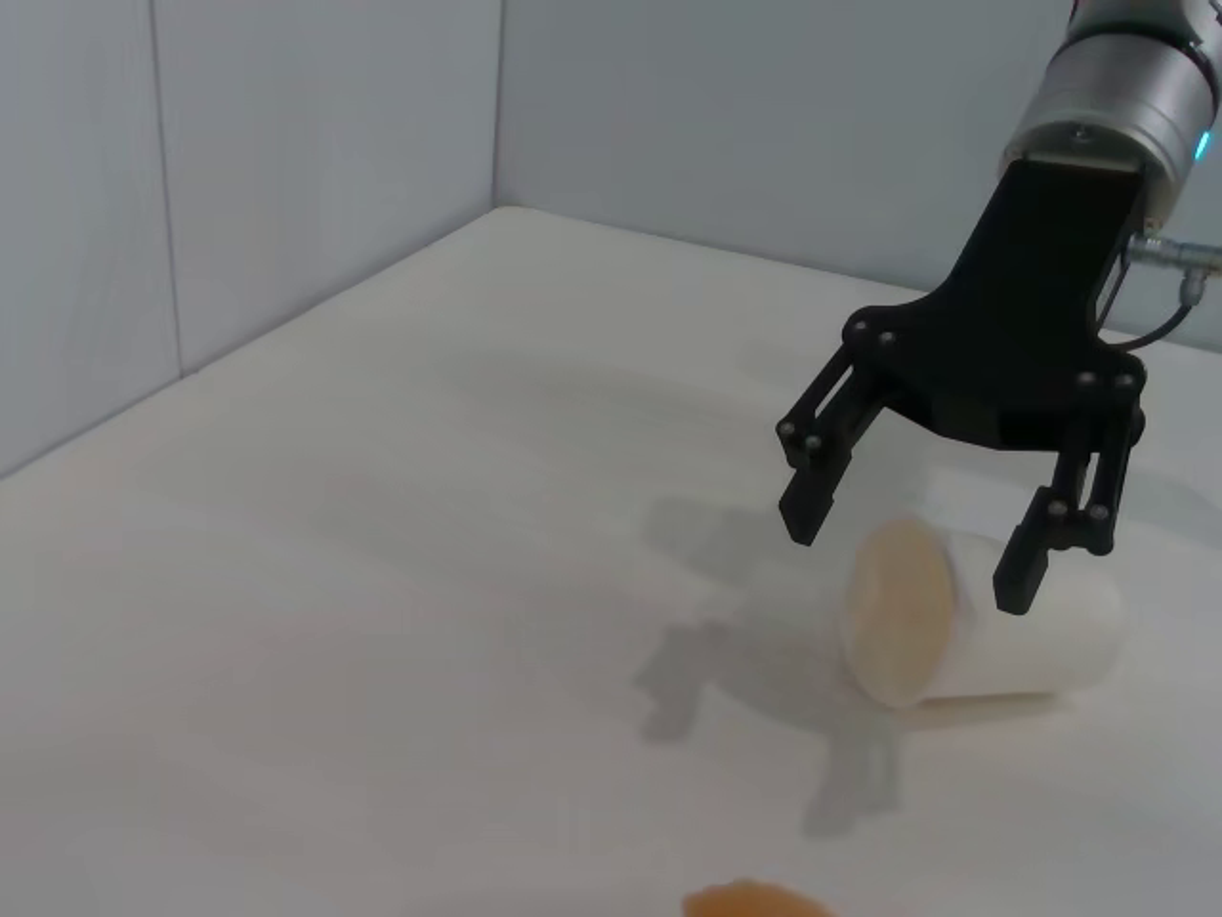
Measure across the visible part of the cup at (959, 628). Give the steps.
Actual size ≈ 10.4 cm
Edges: (844, 595), (1106, 671)
Apparent size = √((1106 − 844)² + (671 − 595)²) = 273 px
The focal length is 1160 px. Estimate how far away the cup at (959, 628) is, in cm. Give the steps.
Depth = focal length × actual size / apparent size = 1160 × 10.4 / 273 = 44.2 cm
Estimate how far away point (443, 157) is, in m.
0.836
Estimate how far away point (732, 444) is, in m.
0.622
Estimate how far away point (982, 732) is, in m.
0.440
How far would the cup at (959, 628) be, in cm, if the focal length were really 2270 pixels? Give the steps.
Depth = focal length × actual size / apparent size = 2270 × 10.4 / 273 = 86.5 cm
